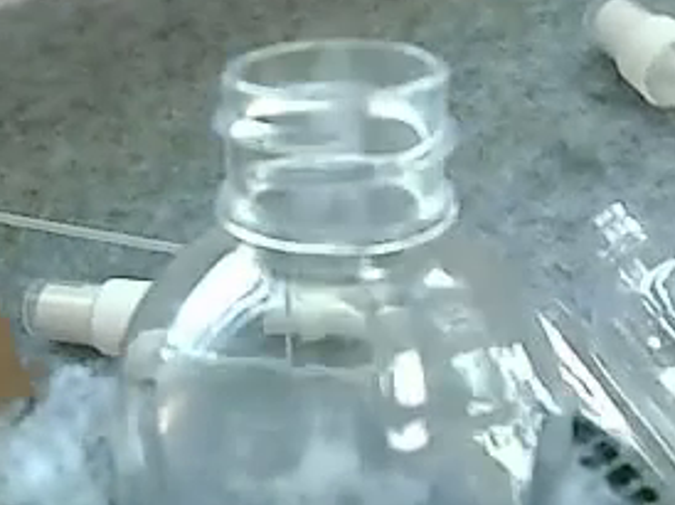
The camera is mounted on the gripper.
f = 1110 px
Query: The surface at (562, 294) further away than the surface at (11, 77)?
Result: Nope
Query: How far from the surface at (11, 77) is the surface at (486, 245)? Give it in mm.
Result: 206 mm
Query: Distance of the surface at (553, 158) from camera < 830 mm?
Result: Yep
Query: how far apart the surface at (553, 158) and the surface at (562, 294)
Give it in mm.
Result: 54 mm
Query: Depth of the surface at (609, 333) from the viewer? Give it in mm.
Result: 292 mm
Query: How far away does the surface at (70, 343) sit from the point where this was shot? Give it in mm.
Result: 315 mm
